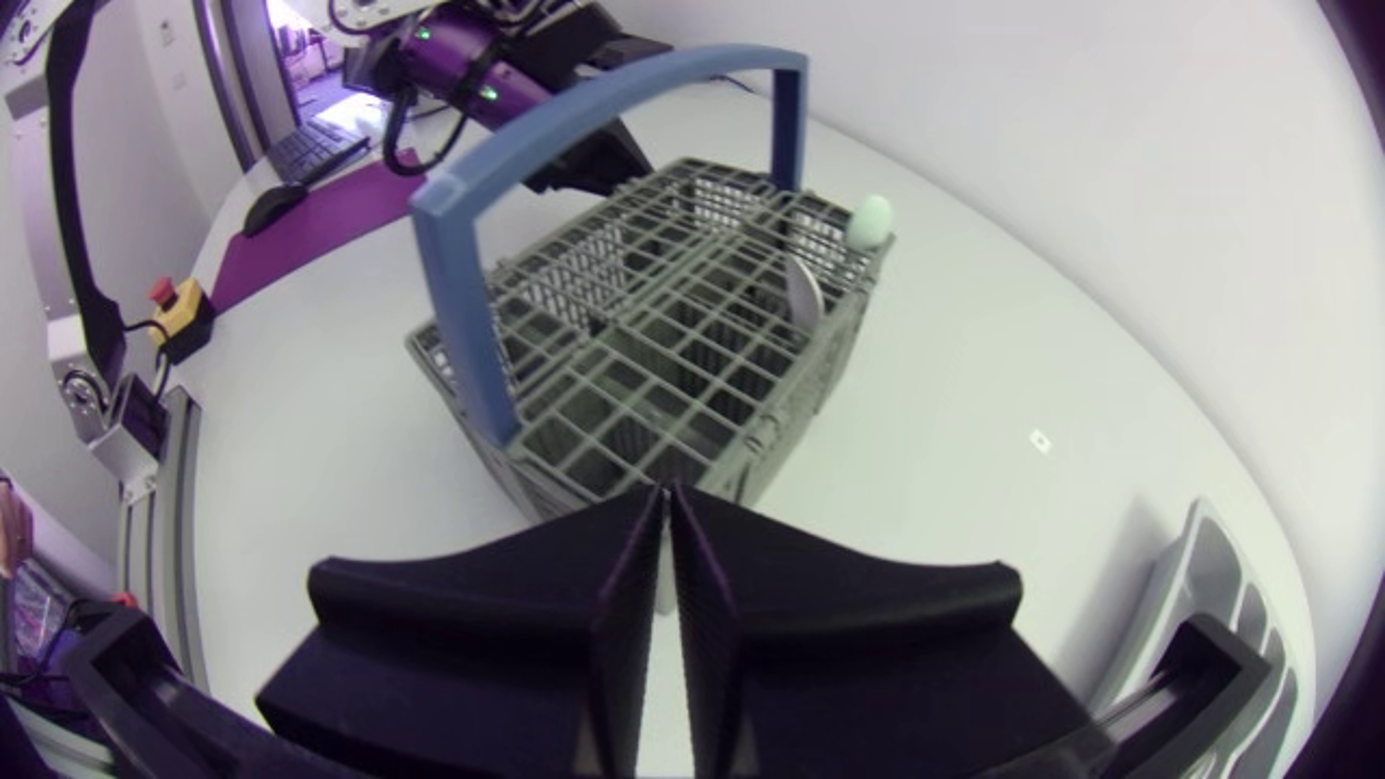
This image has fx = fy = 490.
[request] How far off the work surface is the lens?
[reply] 10.3 in
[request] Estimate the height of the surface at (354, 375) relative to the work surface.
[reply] 0.0 in
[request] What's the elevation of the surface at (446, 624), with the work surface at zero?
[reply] 8.6 in
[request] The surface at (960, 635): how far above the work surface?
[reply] 8.5 in
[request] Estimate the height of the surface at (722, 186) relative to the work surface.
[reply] 4.7 in
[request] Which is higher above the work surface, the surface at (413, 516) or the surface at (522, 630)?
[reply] the surface at (522, 630)
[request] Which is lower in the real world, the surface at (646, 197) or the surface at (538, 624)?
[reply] the surface at (646, 197)
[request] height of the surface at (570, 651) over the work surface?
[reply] 8.5 in
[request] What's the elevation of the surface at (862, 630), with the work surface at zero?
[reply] 8.6 in
